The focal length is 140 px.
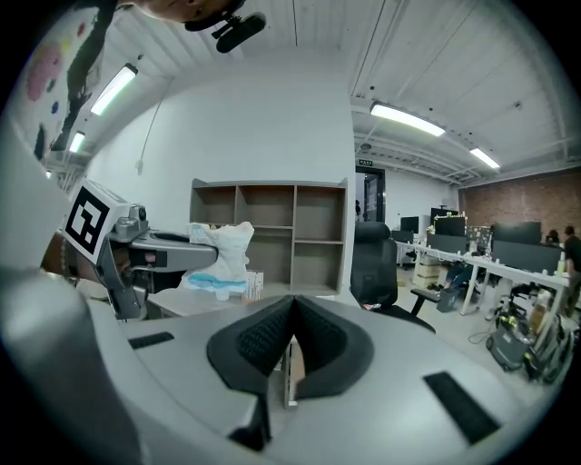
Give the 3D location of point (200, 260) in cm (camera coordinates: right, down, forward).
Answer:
(-11.5, 3.7, 14.7)

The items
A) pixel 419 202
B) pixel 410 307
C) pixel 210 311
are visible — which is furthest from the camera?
pixel 419 202

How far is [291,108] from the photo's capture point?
75.4 cm

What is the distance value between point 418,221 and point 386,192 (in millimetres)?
1340

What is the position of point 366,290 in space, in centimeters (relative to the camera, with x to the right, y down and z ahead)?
(58.8, 49.2, 98.8)

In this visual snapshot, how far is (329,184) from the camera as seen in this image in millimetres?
653

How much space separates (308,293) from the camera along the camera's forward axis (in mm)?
676

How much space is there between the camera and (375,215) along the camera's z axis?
357.6 cm

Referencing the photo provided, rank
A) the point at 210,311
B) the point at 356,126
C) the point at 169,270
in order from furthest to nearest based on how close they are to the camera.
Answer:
the point at 356,126, the point at 210,311, the point at 169,270

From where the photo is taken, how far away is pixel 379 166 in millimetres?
3304

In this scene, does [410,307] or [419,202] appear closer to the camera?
[410,307]

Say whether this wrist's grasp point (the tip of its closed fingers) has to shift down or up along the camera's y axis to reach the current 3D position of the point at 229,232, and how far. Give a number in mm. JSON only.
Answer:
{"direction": "up", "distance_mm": 49}

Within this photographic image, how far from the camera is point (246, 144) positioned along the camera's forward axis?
78.3 centimetres

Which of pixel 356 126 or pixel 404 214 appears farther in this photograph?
pixel 404 214

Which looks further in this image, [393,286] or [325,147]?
[393,286]

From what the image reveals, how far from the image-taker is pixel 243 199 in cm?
75.3

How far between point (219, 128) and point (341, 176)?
92.7cm

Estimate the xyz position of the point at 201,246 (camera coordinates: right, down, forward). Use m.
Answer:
(-0.117, 0.021, 0.152)

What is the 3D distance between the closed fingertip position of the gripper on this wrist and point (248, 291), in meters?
0.563

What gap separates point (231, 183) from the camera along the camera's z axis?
68.3 centimetres

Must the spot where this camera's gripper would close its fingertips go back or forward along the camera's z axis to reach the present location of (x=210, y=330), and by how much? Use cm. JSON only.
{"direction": "back", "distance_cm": 5.9}

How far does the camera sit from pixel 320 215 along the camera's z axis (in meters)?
0.786

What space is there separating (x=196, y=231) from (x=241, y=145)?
2.838ft

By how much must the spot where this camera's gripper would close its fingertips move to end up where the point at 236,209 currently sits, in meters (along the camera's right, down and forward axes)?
(-0.294, -0.160, 0.572)

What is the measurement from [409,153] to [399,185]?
1175 millimetres

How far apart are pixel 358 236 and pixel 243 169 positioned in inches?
39.37

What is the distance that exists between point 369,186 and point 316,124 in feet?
12.332
